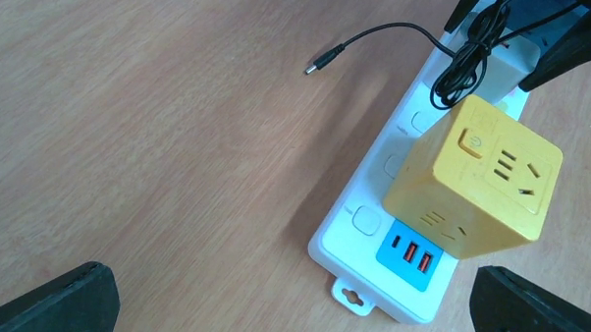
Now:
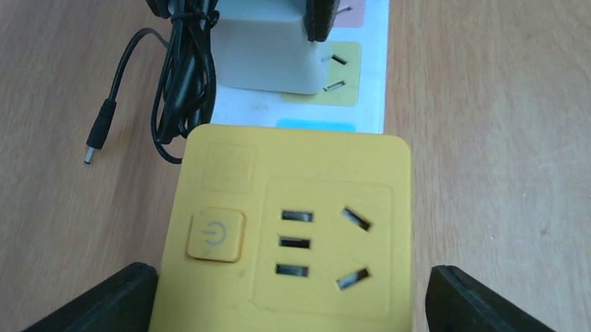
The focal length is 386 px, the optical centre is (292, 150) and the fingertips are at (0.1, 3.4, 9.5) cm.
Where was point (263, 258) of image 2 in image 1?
[490, 163]
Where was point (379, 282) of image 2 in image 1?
[536, 198]
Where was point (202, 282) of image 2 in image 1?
[463, 158]
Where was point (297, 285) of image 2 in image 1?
[502, 181]
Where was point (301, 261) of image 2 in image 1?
[506, 173]
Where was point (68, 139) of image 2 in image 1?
[294, 52]
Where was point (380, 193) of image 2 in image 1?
[546, 166]
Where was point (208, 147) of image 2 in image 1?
[475, 106]
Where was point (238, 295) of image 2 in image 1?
[477, 171]
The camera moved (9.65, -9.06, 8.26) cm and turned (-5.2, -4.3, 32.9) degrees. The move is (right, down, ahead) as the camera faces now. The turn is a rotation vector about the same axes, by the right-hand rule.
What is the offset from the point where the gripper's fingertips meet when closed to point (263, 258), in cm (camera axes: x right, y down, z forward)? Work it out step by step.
In image 1: (490, 163)
Lens distortion: small
Without the rotation = (490, 163) rotated by (5.2, 4.3, -32.9) degrees = (493, 5)
Parallax in y = 5 - 258 = -253 px
Pixels from centre = 5 - 150 = -145 px
Depth = (focal length * move down - pixels from centre * move ahead) / parallax = (386 * (-9.06) - (-145) * 8.26) / (-253) = (-3497.16 - (-1197.7)) / (-253) = -2299.46 / (-253) = 9.1 cm
Right of the camera = (x - centre x) * depth / focal length = (263 - 292) * 9.1 / 386 = -0.7 cm
Down from the camera = (y - centre y) * depth / focal length = (258 - 150) * 9.1 / 386 = 2.5 cm
From the fingertips = (right, down, depth) - fingertips = (-0.7, 2.5, 9.1) - (0.1, 3.4, 9.5) = (-0.8, -0.9, -0.4) cm
Between the fingers? yes
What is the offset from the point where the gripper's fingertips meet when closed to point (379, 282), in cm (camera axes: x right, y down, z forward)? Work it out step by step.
In image 1: (536, 198)
Lens distortion: small
Without the rotation = (536, 198) rotated by (5.2, 4.3, -32.9) degrees = (556, 9)
Parallax in y = 9 - 282 = -273 px
Pixels from centre = 9 - 150 = -141 px
Depth = (focal length * move down - pixels from centre * move ahead) / parallax = (386 * (-9.06) - (-141) * 8.26) / (-273) = (-3497.16 - (-1164.66)) / (-273) = -2332.5 / (-273) = 8.5 cm
Right of the camera = (x - centre x) * depth / focal length = (379 - 292) * 8.5 / 386 = 1.9 cm
Down from the camera = (y - centre y) * depth / focal length = (282 - 150) * 8.5 / 386 = 2.9 cm
From the fingertips = (right, down, depth) - fingertips = (1.9, 2.9, 8.5) - (0.1, 3.4, 9.5) = (1.8, -0.5, -1.0) cm
Between the fingers? yes
